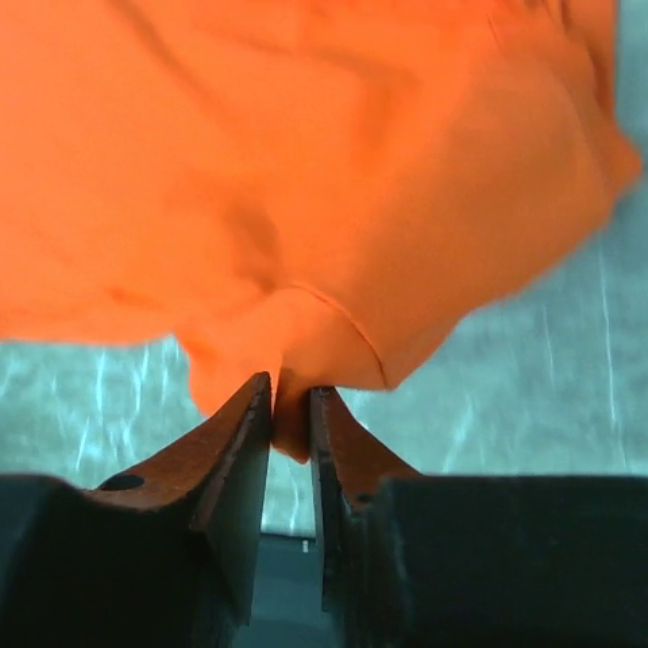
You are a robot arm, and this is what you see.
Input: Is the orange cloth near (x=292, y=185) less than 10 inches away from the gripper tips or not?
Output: yes
